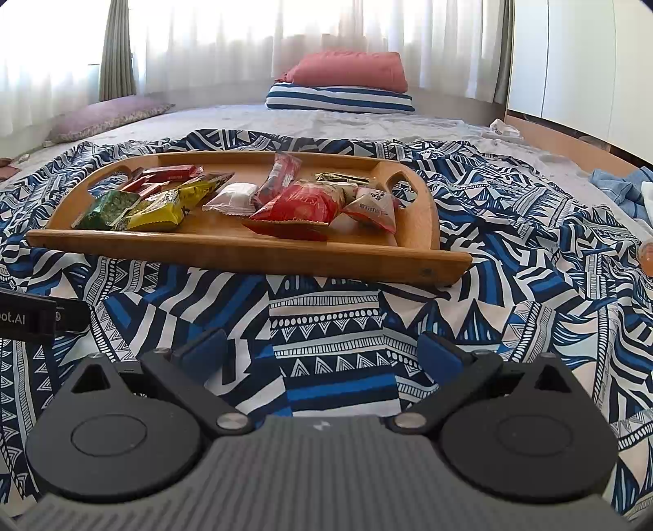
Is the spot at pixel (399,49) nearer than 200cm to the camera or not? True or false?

True.

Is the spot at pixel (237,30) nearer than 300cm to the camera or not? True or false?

True.

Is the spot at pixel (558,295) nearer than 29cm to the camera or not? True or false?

True.

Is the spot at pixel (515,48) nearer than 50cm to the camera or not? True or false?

False.

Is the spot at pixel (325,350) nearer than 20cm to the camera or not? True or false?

True.

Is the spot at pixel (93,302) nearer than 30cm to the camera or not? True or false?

True.

